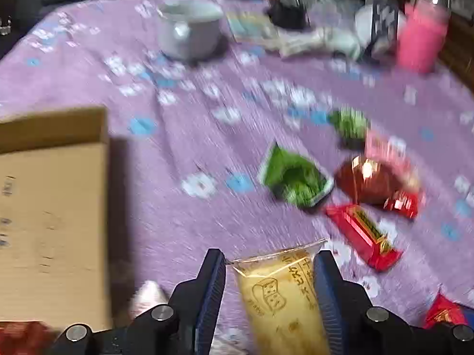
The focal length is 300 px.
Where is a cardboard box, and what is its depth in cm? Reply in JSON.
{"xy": [18, 188], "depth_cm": 18.0}
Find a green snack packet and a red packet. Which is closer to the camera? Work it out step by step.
Green snack packet: pixel (295, 180), depth: about 22.7 cm
Red packet: pixel (444, 309), depth: about 13.8 cm
Compare the depths: 13.8 < 22.7
Answer: red packet
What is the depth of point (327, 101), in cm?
34.3
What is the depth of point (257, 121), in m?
0.289
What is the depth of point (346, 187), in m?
0.245
